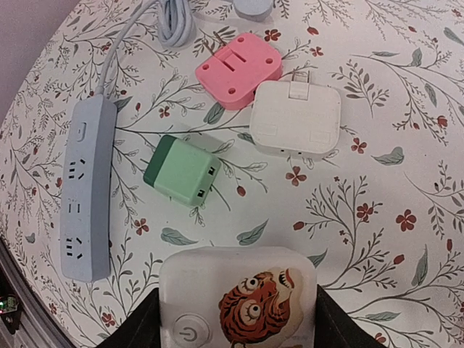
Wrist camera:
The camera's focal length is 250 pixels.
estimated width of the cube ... 5 cm
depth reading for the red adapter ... 19 cm
